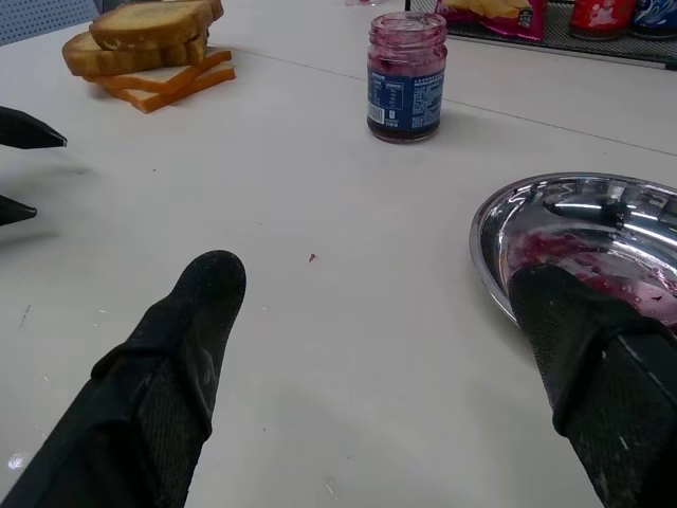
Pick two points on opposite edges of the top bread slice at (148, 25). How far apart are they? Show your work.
Real size ≈ 11.4 cm
Edge pixels: (89, 30), (211, 21)
Apparent size = √((211 − 89)² + (30 − 21)²) = 122 px
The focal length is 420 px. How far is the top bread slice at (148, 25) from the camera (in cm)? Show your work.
Distance = focal length × real size ÷ apparent size = 420 × 11.4 ÷ 122 = 39.2 cm
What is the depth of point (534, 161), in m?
0.286
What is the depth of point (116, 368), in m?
0.063
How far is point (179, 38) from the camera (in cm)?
38.7
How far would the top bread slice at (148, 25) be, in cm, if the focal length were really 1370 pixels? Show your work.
Distance = focal length × real size ÷ apparent size = 1370 × 11.4 ÷ 122 = 128.0 cm
